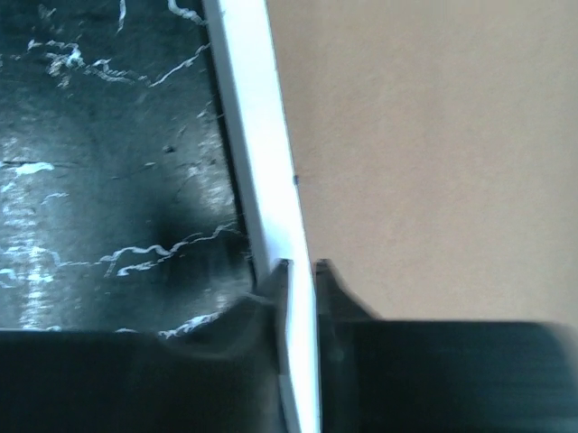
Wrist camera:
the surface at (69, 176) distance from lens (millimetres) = 160
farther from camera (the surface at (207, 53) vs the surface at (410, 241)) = surface at (410, 241)
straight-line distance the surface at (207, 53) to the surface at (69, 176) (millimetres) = 75
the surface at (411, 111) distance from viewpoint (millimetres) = 195
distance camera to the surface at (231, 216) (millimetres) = 185
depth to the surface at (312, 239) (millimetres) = 194
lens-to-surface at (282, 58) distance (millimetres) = 175
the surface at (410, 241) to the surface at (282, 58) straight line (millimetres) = 113
